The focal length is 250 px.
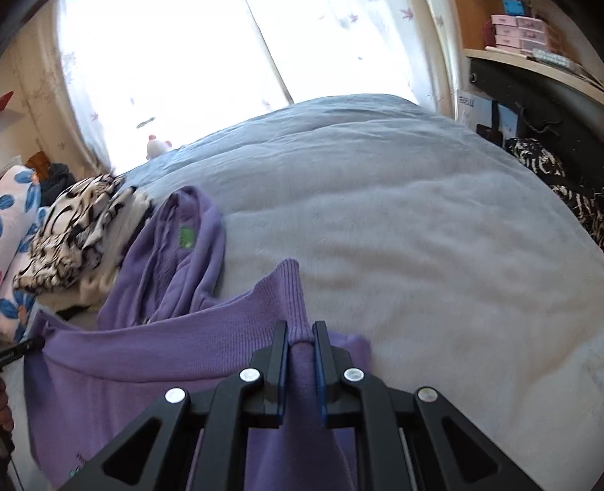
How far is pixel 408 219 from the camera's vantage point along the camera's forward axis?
285 mm

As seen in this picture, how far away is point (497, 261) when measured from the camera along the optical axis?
206 millimetres

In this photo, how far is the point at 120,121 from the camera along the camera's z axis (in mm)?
853

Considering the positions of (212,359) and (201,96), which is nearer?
(212,359)

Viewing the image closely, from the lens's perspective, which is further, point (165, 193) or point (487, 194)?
point (165, 193)

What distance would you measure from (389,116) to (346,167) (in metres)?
0.31

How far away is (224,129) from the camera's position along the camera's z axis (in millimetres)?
875

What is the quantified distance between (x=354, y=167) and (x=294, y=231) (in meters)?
0.18

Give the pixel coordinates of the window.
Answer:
[172,69]

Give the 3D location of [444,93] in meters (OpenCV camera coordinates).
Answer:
(0.583, -0.640, 0.729)

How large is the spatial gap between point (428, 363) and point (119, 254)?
0.47 meters

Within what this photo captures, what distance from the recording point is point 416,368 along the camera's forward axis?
162 mm

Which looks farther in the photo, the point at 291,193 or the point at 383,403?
the point at 291,193

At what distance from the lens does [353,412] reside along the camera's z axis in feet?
0.19

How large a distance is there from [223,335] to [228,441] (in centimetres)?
10.6

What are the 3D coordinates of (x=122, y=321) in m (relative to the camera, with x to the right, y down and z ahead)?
(-0.246, 0.099, 0.253)

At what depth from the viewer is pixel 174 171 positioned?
628 mm

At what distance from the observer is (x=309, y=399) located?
0.10 metres
